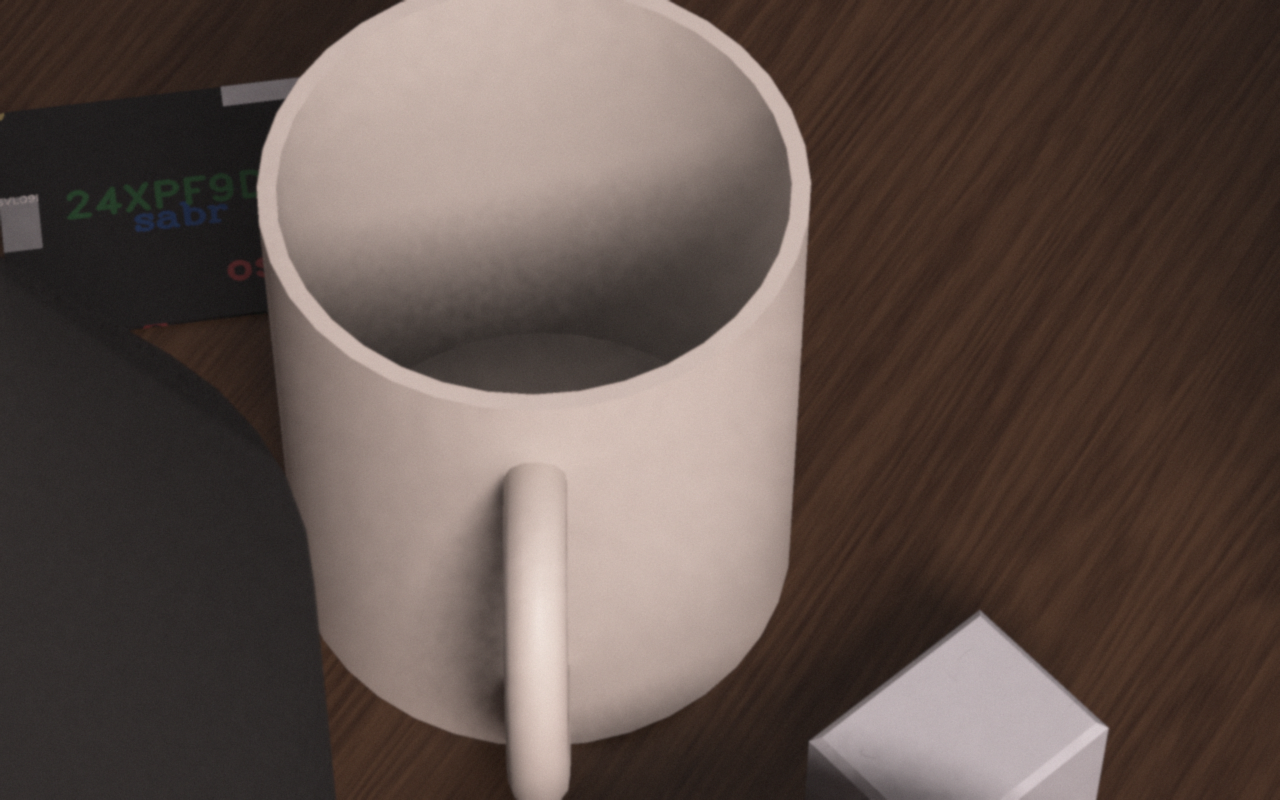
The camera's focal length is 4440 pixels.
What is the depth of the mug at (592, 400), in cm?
72.7
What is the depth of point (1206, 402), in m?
0.802
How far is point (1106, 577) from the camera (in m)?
0.780
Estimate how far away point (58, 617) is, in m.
0.463
